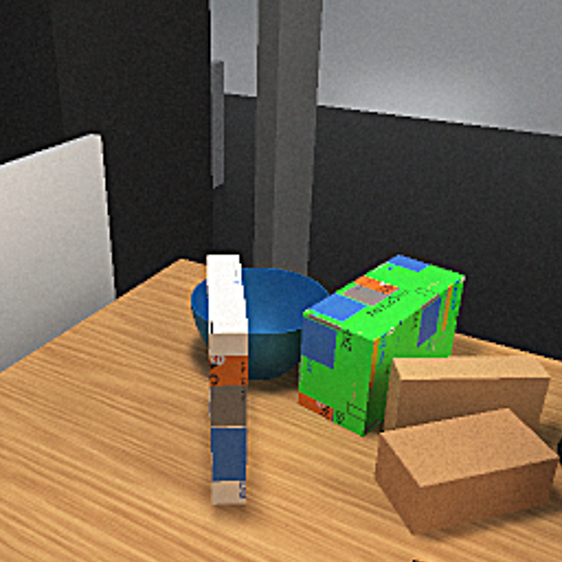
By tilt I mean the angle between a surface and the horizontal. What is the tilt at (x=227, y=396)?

90 degrees.

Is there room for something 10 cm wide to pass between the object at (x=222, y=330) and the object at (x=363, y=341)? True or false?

False.

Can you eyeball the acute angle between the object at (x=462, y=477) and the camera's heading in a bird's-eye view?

69 degrees.

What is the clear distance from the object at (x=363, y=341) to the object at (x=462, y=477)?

5 cm.

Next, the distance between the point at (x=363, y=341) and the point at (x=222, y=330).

17 cm.

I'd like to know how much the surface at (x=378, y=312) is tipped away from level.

0 degrees.

